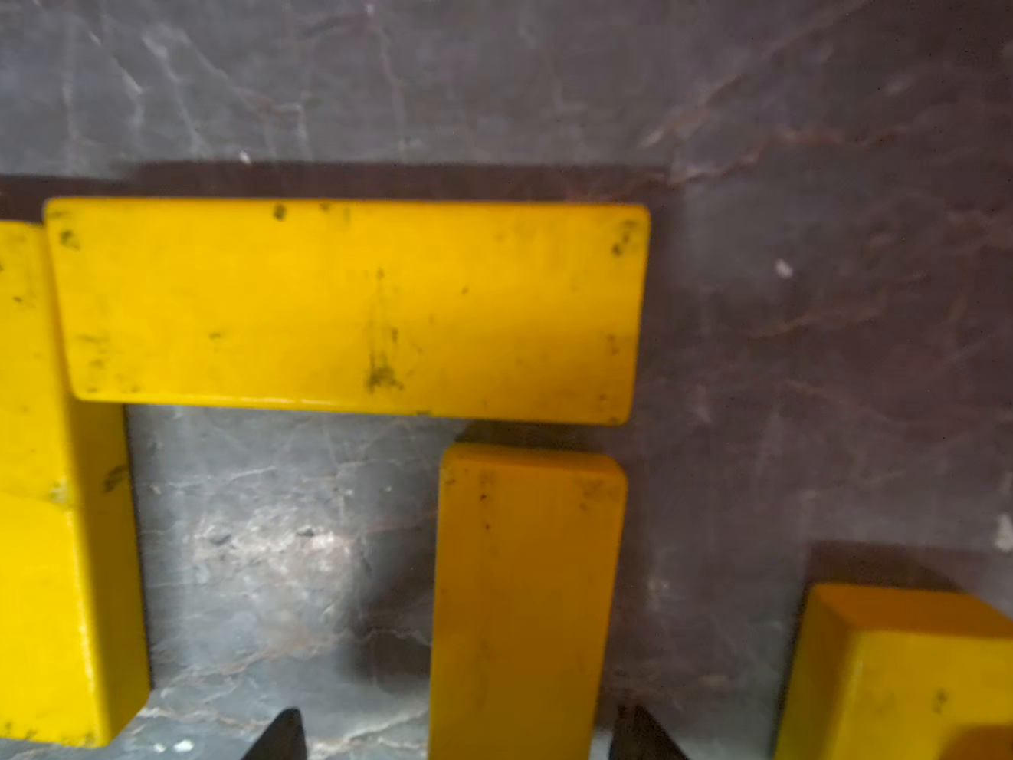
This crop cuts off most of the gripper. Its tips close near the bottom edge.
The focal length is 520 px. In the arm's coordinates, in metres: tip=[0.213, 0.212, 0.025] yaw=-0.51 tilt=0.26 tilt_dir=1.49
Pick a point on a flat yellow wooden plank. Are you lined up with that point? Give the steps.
Flat yellow wooden plank: at (518, 607)
Spot straight below the gripper: (460, 745)
Offset right in the picture ~ 0.010 m
Offset up in the picture ~ 0.026 m
Picture right, in the arm's axes = (cos(yaw), sin(yaw)) = (cos(-0.51), sin(-0.51)) = (0.873, -0.488)
Picture up, in the arm's axes = (-sin(yaw), cos(yaw)) = (0.488, 0.873)
Move = offset right * picture right + offset up * picture up = 0.010 * (0.873, -0.488) + 0.026 * (0.488, 0.873) = (0.021, 0.018) m
Target = tip + move = (0.213, 0.212) + (0.021, 0.018) = (0.234, 0.230) m
Length of the move = sqrt(0.021**2 + 0.018**2) = 0.028 m
Lined up (within 0.02 m)? 0.028 >= 0.02, so no
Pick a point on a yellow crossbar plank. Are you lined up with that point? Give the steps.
Yellow crossbar plank: at (349, 309)
Spot straight below the gripper: (460, 745)
Offset right in the picture ~ -0.018 m
Offset up in the picture ~ 0.073 m
Picture right, in the arm's axes = (cos(yaw), sin(yaw)) = (cos(-0.51), sin(-0.51)) = (0.873, -0.488)
Picture up, in the arm's axes = (-sin(yaw), cos(yaw)) = (0.488, 0.873)
Move = offset right * picture right + offset up * picture up = -0.018 * (0.873, -0.488) + 0.073 * (0.488, 0.873) = (0.020, 0.073) m
Target = tip + move = (0.213, 0.212) + (0.020, 0.073) = (0.233, 0.285) m
Length of the move = sqrt(0.020**2 + 0.073**2) = 0.076 m
Lined up (within 0.02 m)? 0.076 >= 0.02, so no
